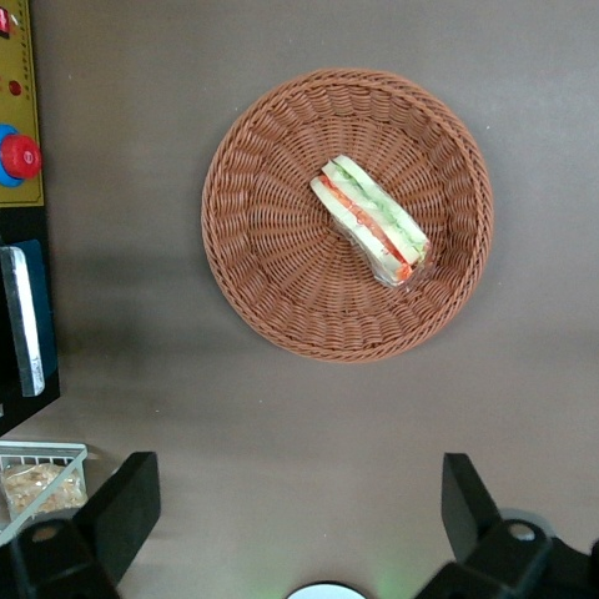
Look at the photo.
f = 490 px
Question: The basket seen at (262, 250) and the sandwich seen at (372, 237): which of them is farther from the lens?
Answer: the basket

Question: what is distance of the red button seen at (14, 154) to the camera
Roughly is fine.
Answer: 46cm

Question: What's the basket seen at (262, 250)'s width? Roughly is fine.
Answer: 29cm

